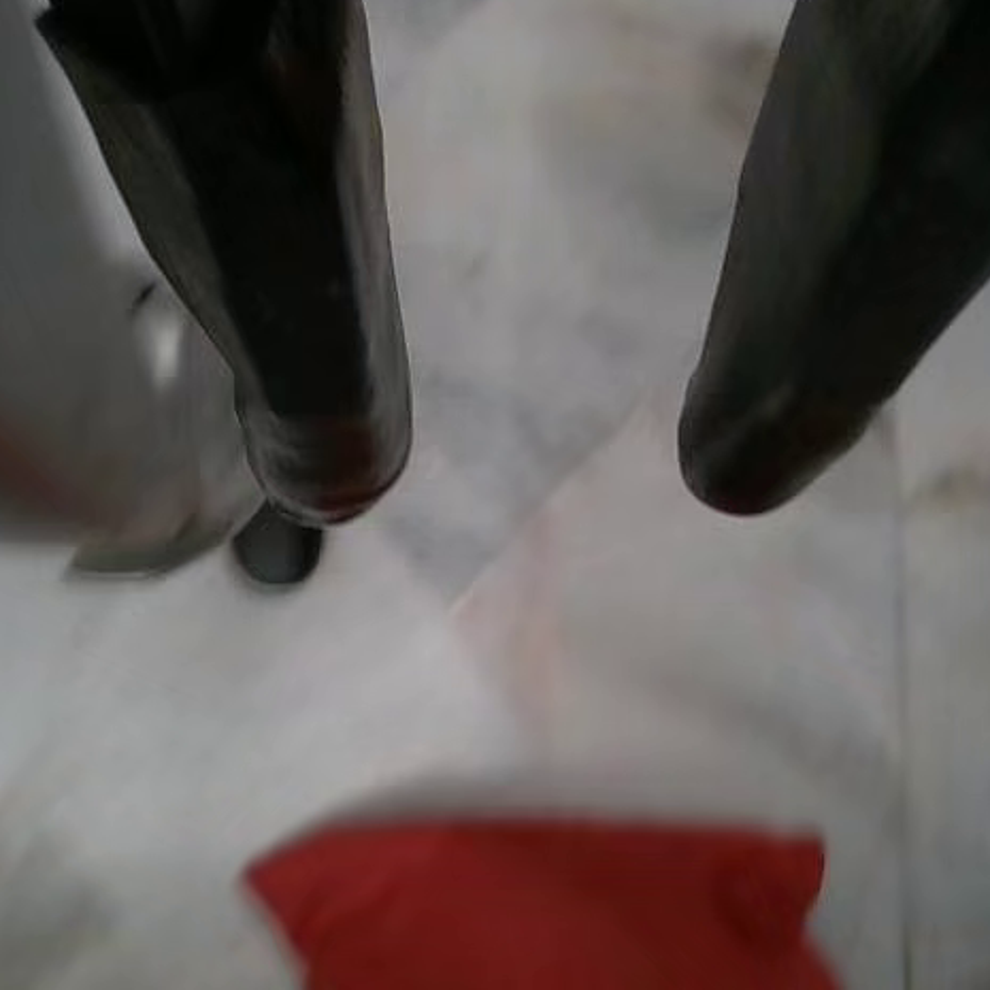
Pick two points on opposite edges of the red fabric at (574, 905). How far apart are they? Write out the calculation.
Actual size ≈ 37.9 cm
Edge pixels: (269, 905), (810, 905)
Size in pixels = 810 − 269 = 541 px
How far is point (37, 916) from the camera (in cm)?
53.0
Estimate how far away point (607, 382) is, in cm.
65.5
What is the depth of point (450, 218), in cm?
65.0
